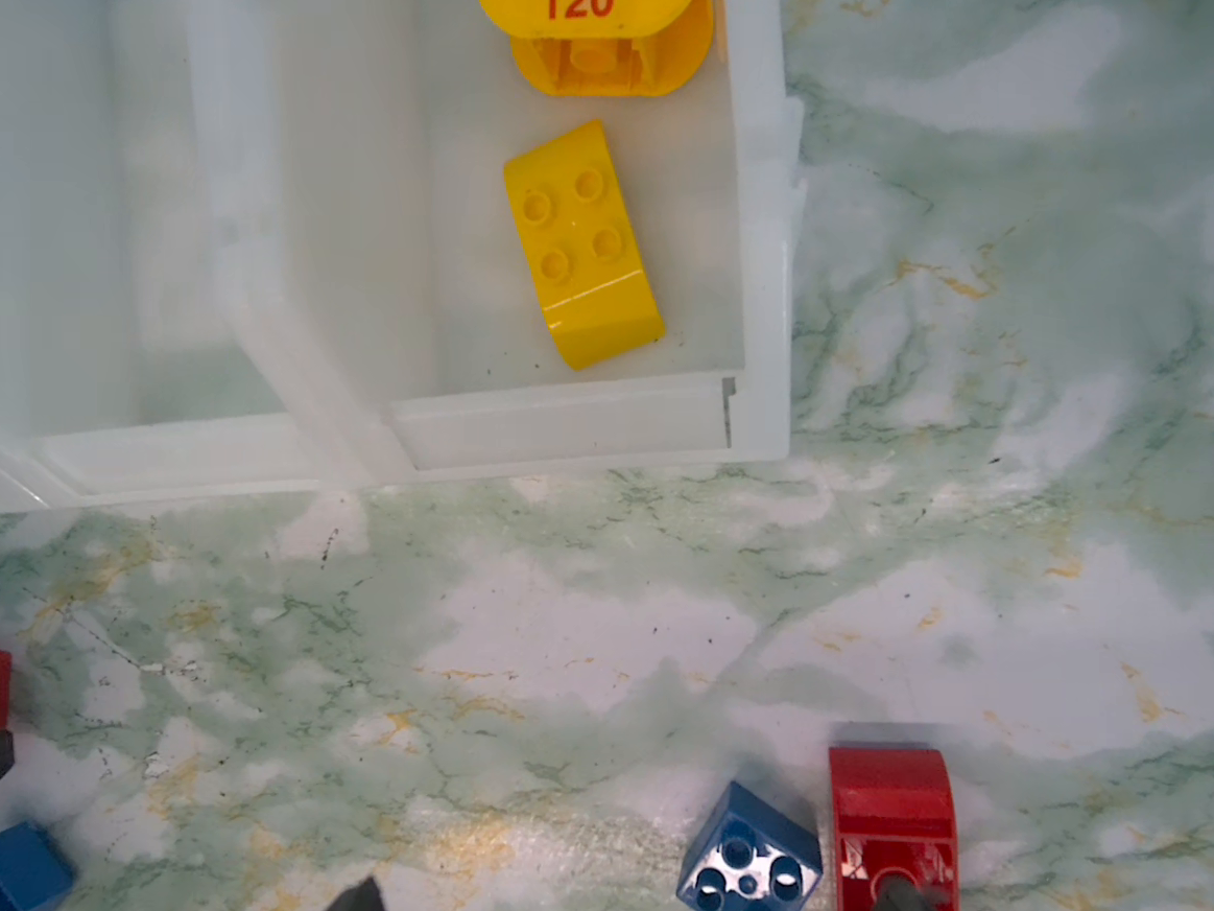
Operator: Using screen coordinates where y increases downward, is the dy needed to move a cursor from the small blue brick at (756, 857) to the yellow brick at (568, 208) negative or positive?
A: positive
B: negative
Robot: B
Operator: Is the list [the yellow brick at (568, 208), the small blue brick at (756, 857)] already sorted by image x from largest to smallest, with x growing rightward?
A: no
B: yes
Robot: A
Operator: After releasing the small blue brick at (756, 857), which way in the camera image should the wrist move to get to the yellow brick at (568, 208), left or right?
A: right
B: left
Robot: B
